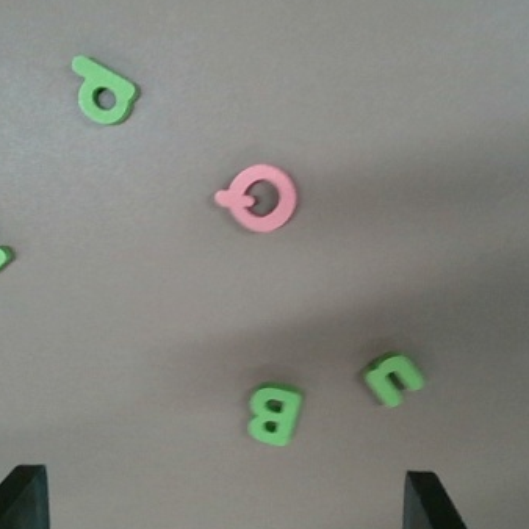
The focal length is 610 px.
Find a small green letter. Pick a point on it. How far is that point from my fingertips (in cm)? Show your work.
Where the fingertips would meet: at (226, 500), depth ~ 16.4 cm
Small green letter: at (276, 404), depth ~ 32.6 cm
Ahead = object depth - fingertip depth = 32.6 - 16.4 = 16.2 cm
Right of the fingertips ~ 1.7 cm
Down from the fingertips ~ 1.0 cm
Total distance = sqrt(ahead**2 + right**2 + down**2) = sqrt(16.2**2 + 1.7**2 + 1.0**2) = 16.3 cm
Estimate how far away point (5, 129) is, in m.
0.30
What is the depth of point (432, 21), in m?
0.29
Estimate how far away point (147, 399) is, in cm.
32.4
